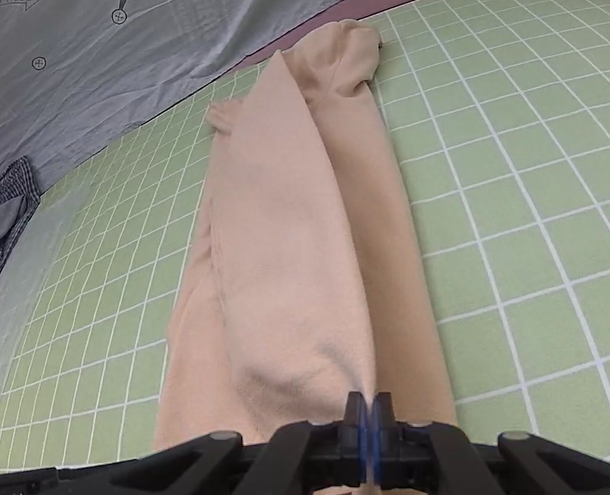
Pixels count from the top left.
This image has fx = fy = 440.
Would you say point column 445, row 109 or point column 115, row 436 is farther from the camera? Return JSON. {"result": "point column 445, row 109"}
i need the depth for point column 144, row 217
Answer in meters. Return JSON. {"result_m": 0.466}
Which has the lower depth value, point column 453, row 388 or point column 86, row 103? Return JSON. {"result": "point column 453, row 388"}
What's the distance to point column 33, row 53 from the camera position? Answer in meters. Return JSON. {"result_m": 0.612}
Estimate how far from the lens point column 397, row 172 is. Answer in meters. Return JSON. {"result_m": 0.304}
